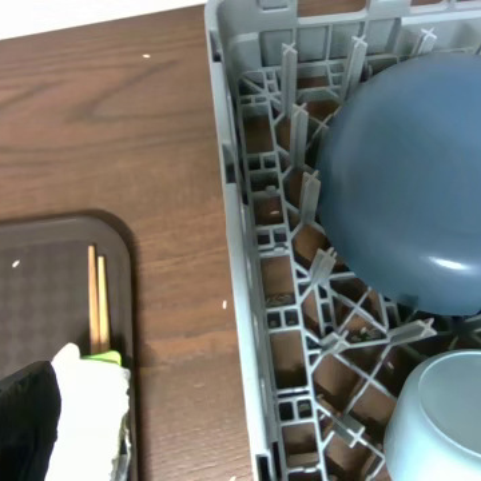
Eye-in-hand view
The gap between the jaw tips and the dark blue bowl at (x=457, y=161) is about 23 centimetres.
